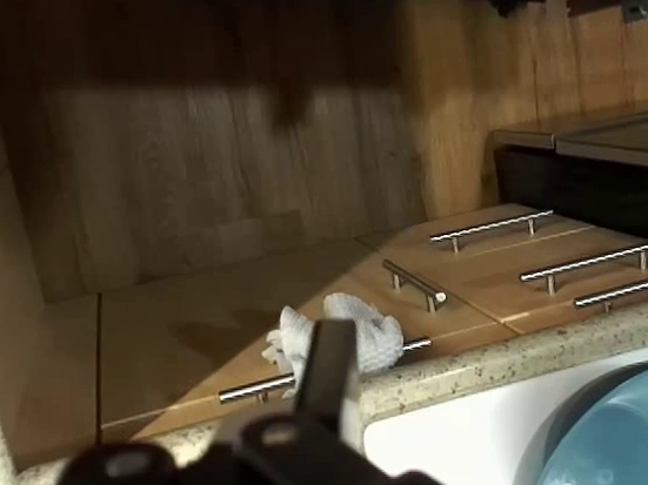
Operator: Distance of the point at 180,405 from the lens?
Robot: 79.7cm
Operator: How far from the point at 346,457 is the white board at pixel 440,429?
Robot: 64.6cm
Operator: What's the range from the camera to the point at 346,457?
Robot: 11.0cm
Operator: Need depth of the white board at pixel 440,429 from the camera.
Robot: 73.5cm
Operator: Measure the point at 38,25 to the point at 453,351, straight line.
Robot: 91.3cm
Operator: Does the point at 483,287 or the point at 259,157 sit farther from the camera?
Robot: the point at 259,157
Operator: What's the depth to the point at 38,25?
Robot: 140.4cm
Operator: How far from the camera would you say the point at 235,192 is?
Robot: 152.8cm
